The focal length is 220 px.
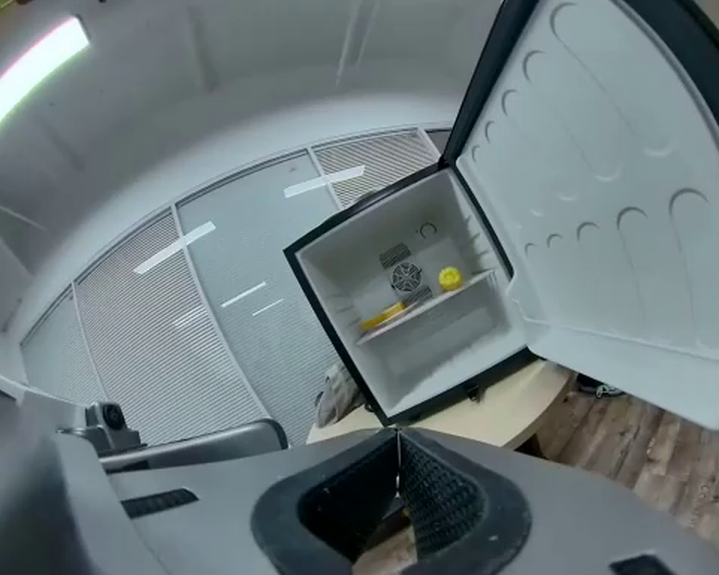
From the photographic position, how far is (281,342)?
56.84 inches

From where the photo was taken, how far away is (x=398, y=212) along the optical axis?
0.524m

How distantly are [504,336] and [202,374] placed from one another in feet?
5.657

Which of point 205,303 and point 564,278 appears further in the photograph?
point 205,303

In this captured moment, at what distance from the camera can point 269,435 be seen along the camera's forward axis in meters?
0.101

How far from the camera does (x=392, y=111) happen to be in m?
1.957

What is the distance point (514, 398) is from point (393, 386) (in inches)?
11.92

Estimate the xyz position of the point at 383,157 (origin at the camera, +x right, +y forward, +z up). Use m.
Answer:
(0.178, 1.871, 1.137)

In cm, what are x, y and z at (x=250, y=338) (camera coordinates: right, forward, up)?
(-72.5, 142.8, -31.6)

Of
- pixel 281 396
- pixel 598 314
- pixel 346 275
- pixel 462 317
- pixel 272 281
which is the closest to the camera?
pixel 598 314

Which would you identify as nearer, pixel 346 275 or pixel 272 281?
pixel 346 275

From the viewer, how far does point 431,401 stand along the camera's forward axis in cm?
44.0

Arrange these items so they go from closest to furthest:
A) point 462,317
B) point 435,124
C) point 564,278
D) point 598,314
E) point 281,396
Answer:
point 598,314
point 564,278
point 462,317
point 281,396
point 435,124

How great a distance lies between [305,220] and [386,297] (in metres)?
1.209

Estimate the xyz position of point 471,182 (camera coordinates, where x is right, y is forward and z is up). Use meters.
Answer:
(0.188, 0.354, 0.189)

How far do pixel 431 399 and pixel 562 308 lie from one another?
12.76 inches

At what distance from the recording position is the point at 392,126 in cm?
191.4

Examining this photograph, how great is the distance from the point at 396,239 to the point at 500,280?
31.9 centimetres

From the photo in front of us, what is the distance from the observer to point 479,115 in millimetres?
258

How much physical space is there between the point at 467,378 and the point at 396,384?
0.676ft

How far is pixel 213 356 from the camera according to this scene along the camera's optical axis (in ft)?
4.493

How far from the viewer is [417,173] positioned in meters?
0.442

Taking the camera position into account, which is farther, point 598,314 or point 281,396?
point 281,396
